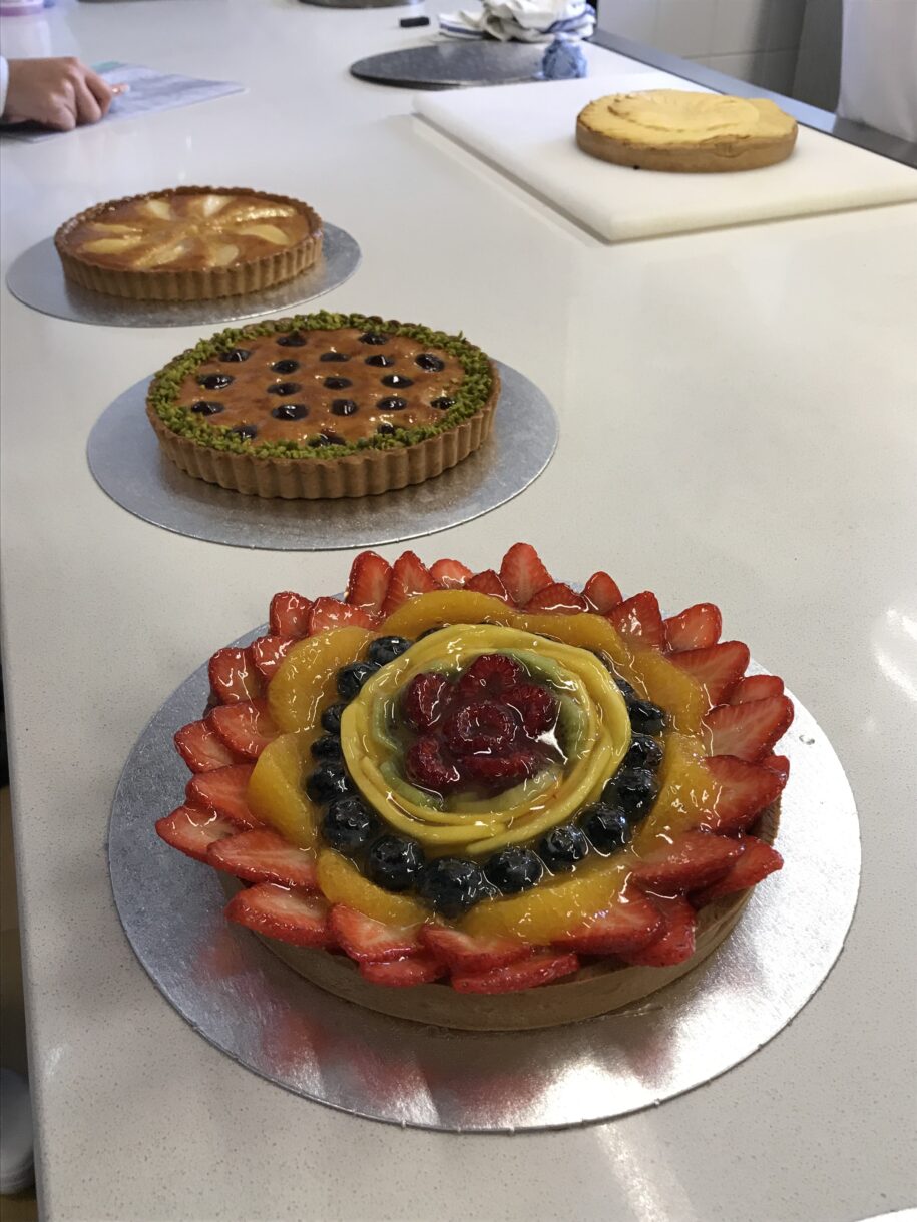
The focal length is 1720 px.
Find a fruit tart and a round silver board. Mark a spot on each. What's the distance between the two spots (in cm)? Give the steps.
Fruit tart: pixel (484, 788), depth ≈ 69.0 cm
Round silver board: pixel (481, 1062), depth ≈ 66.5 cm
Gap across the image ≈ 10.3 cm
Depth gap = 69.0 − 66.5 = 2.5 cm
Distance = √(gap across the image² + depth gap²) = √(10.3² + 2.5²) = 10.6 cm
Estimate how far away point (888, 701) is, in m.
0.826
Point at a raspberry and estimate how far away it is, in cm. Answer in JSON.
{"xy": [479, 728], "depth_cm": 69.8}
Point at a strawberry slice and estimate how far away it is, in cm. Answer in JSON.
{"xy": [518, 973], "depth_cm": 63.1}
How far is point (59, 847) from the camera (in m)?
0.756
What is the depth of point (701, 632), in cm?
77.3
